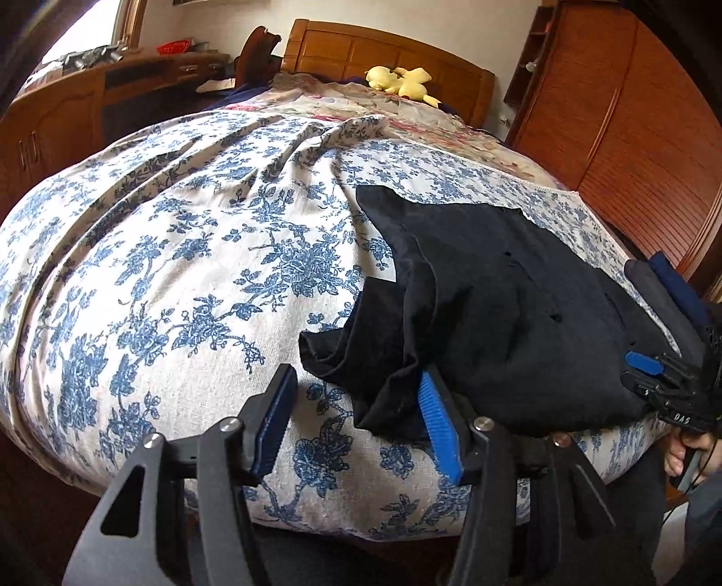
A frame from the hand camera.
* **depth to pixel <347, 65>:** 132.6 centimeters
* **line length pixel <367, 467> to pixel <579, 418>:** 12.9 centimeters
* **pixel <324, 82> compared to pixel <407, 476>, nearer:** pixel <407, 476>
* **pixel <367, 467> distance from lens:** 10.7 centimeters
* **estimated depth of pixel <410, 450>:** 11.7 centimeters
* **pixel <579, 418> distance to camera:** 11.6 centimeters
* **lens-to-pixel <369, 368> distance:** 12.3 centimeters
